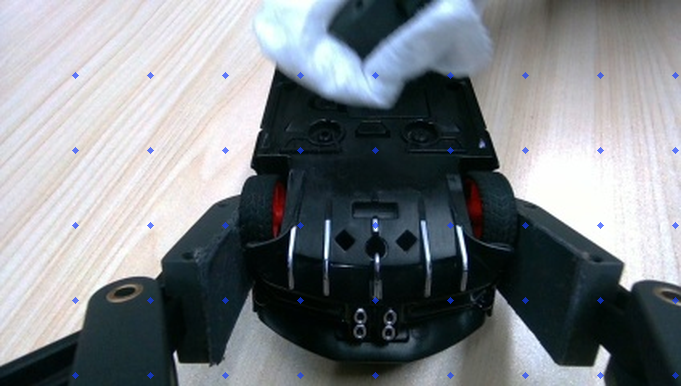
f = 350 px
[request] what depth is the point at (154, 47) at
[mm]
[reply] 201 millimetres.
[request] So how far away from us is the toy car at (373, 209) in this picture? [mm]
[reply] 78 millimetres.
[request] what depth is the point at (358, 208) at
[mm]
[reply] 78 millimetres.
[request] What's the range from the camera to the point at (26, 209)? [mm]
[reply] 152 millimetres.
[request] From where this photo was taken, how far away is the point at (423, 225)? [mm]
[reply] 74 millimetres.
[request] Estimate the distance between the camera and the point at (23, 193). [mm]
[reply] 157 millimetres.
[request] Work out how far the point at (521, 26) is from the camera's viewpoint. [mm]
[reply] 167 millimetres.
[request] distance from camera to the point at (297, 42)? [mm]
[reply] 92 millimetres.
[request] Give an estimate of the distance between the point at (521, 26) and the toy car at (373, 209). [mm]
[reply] 146 millimetres.
